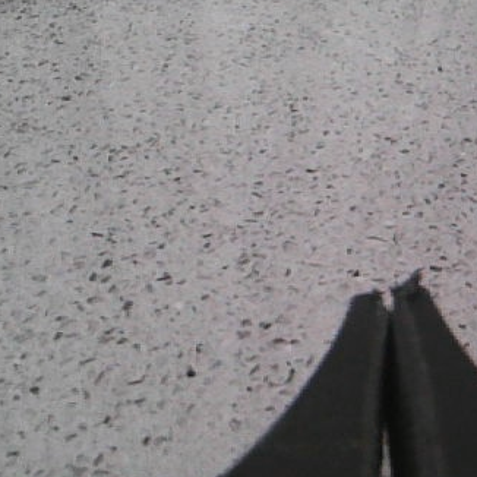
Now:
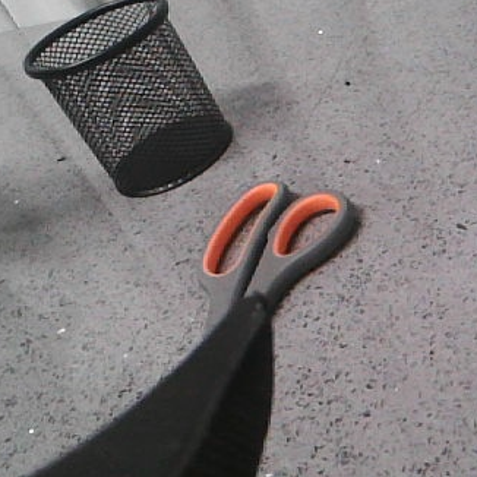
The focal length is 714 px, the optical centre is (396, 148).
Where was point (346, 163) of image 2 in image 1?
out of view
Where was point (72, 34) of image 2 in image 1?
out of view
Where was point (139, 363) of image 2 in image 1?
out of view
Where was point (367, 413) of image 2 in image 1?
[67, 96]
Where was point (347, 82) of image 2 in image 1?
out of view
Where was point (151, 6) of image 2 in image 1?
out of view
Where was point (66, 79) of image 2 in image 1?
out of view
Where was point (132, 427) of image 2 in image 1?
on the gripper
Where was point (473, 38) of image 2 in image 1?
out of view
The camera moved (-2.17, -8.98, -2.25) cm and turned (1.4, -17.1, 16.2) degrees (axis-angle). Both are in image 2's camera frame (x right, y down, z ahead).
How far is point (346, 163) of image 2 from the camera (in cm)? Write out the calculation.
Same point in image 1: out of view, so can't triangulate
Depth ≈ 40.7 cm
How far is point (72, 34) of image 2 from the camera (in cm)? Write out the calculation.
Same point in image 1: out of view, so can't triangulate
Depth ≈ 44.7 cm
